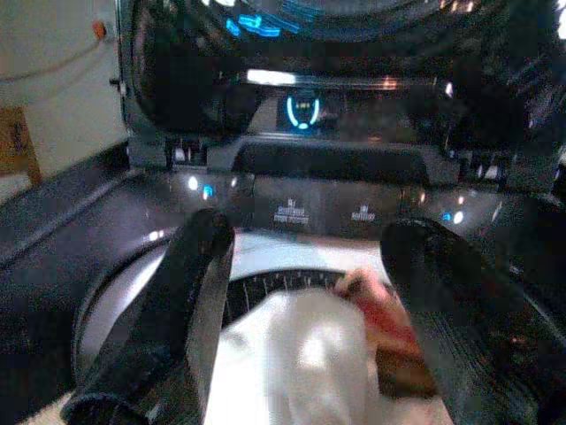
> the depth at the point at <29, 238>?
28.6 cm
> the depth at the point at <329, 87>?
36.7 cm
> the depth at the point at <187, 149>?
41.1 cm
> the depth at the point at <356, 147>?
39.3 cm
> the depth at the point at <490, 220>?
40.0 cm
